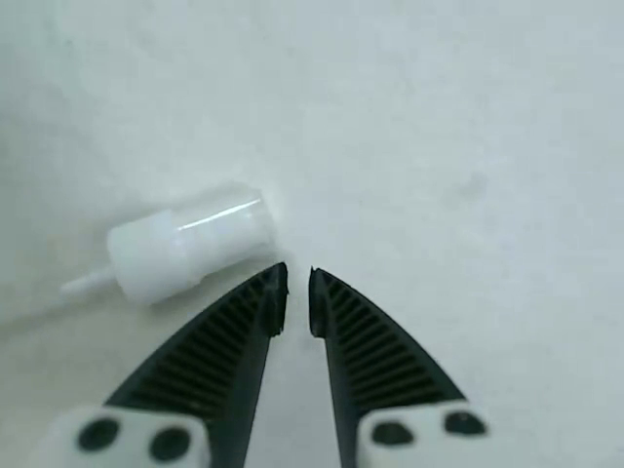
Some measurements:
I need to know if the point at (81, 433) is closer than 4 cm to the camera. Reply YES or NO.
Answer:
NO
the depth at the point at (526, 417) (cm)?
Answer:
21.4 cm
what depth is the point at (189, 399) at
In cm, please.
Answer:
8.7 cm
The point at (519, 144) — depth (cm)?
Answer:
19.1 cm
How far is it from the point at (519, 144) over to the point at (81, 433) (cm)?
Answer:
18.7 cm
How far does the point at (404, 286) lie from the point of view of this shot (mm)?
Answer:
186 mm
